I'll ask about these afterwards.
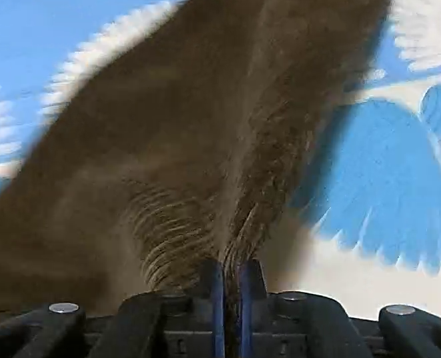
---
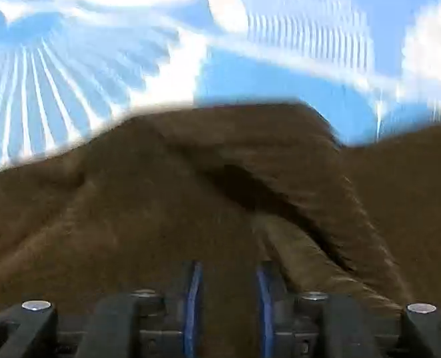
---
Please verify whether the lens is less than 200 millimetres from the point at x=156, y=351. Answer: Yes.
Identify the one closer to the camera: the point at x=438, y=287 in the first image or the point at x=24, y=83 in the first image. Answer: The point at x=438, y=287 in the first image.
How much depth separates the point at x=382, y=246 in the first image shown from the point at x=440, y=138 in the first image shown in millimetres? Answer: 52 millimetres.
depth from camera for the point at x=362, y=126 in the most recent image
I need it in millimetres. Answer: 338 millimetres.
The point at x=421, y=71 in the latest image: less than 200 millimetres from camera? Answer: No.
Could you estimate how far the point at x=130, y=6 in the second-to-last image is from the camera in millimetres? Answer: 477 millimetres.
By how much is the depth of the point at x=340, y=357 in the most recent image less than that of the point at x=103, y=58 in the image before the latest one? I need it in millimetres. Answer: 355 millimetres.
